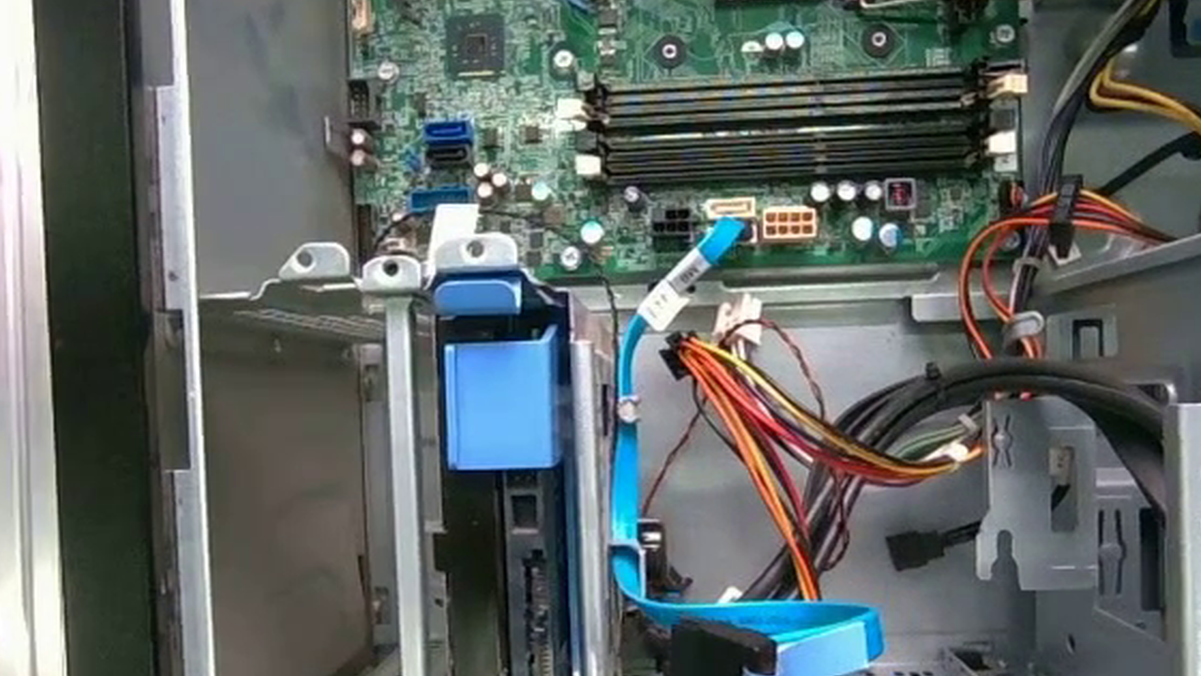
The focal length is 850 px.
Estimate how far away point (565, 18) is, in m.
0.314
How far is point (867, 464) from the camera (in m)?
0.252
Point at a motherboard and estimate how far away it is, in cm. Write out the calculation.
Pixel: (614, 67)
Opposite edges: (350, 83), (1024, 83)
Apparent size = 1024 - 350 = 674 px
Real size ≈ 23.7 cm
Depth = focal length × real size / apparent size = 850 × 23.7 / 674 = 29.9 cm
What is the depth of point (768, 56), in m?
0.307
